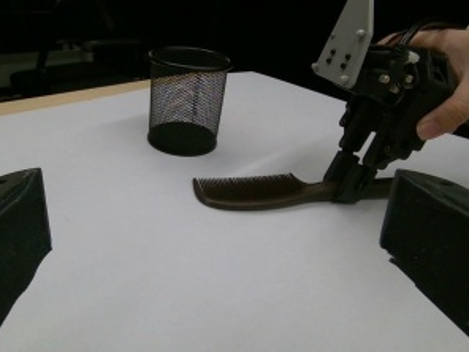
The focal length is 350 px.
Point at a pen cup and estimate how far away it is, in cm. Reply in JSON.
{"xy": [189, 68], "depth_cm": 32.8}
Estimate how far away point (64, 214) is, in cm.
27.8
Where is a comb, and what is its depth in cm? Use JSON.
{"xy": [263, 192], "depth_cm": 32.4}
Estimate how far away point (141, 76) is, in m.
1.477
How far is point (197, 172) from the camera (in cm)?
35.9
